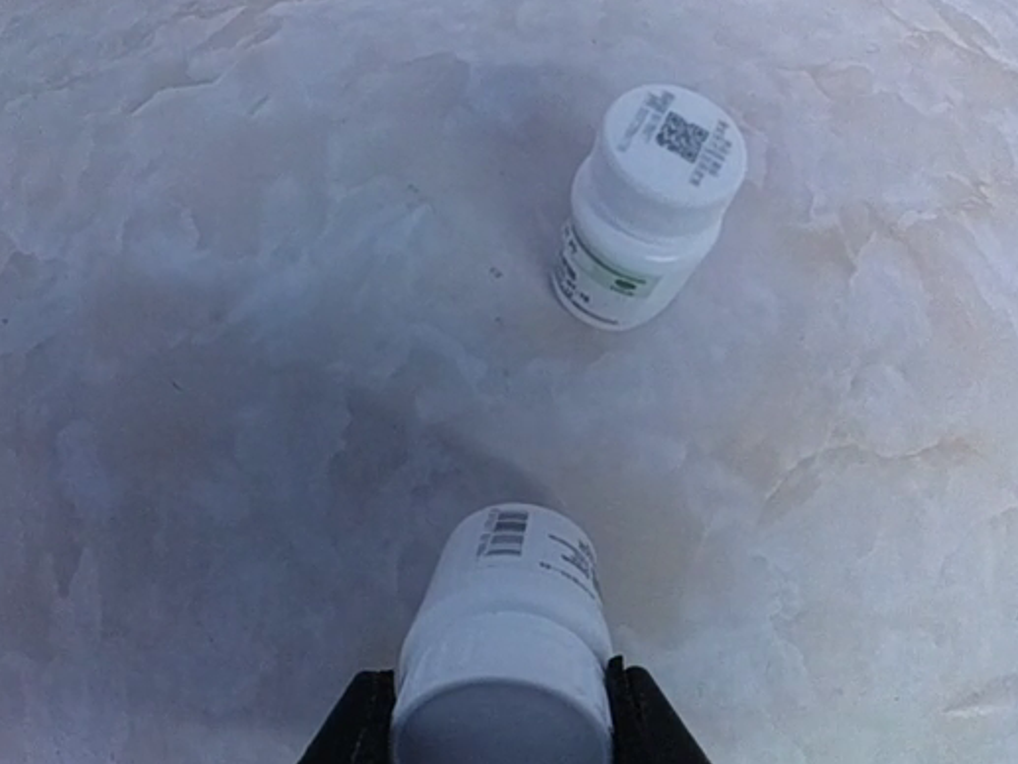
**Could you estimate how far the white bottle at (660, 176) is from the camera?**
4.2 inches

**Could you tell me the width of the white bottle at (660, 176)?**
1.1 inches

